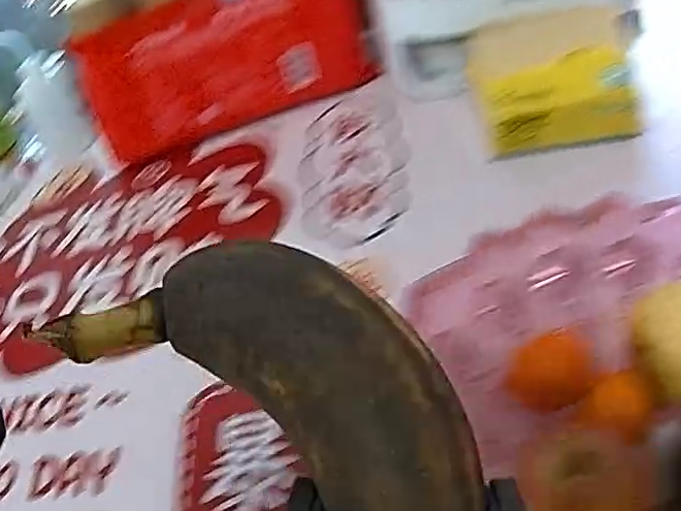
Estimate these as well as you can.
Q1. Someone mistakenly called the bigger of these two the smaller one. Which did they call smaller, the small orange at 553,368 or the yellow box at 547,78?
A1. The yellow box.

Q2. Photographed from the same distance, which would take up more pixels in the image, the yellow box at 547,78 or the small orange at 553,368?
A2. The yellow box.

